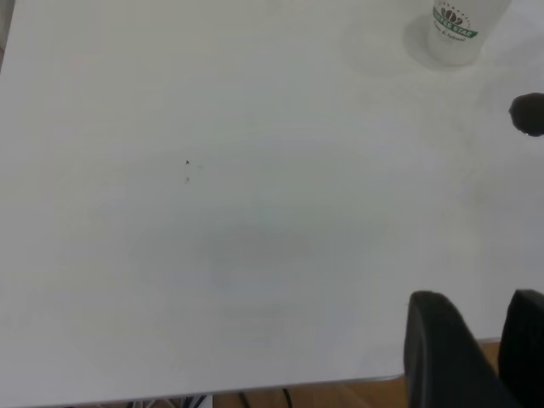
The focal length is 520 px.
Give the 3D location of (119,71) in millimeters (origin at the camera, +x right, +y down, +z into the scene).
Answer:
(-182, -160, 605)

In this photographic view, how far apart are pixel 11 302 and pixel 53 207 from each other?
0.325 feet

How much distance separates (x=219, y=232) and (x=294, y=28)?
0.921 ft

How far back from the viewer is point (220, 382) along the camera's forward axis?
44.9 centimetres

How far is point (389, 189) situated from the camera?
53.2cm

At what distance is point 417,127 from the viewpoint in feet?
1.85

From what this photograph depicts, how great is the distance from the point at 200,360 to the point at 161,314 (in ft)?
0.18

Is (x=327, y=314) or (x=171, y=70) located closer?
(x=327, y=314)

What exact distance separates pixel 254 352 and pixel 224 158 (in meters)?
0.20

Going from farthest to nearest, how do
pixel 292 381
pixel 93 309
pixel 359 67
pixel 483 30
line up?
pixel 359 67, pixel 483 30, pixel 93 309, pixel 292 381

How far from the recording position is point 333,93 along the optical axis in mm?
587

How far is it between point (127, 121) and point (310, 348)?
31.5 centimetres

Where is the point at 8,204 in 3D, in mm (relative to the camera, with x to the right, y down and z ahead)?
(-270, -6, 529)

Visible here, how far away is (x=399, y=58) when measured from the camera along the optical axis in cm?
60.9

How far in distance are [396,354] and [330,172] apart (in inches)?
7.53

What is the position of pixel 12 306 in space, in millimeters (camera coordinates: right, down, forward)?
(-243, 88, 482)

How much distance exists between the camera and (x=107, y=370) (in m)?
0.46

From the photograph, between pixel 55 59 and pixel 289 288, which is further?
pixel 55 59

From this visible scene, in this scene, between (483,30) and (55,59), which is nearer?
(483,30)

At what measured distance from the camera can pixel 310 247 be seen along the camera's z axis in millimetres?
504

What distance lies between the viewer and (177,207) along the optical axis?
0.53 metres

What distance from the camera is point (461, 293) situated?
0.48 m

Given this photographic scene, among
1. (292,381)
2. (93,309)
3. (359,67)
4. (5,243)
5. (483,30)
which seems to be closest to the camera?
(292,381)
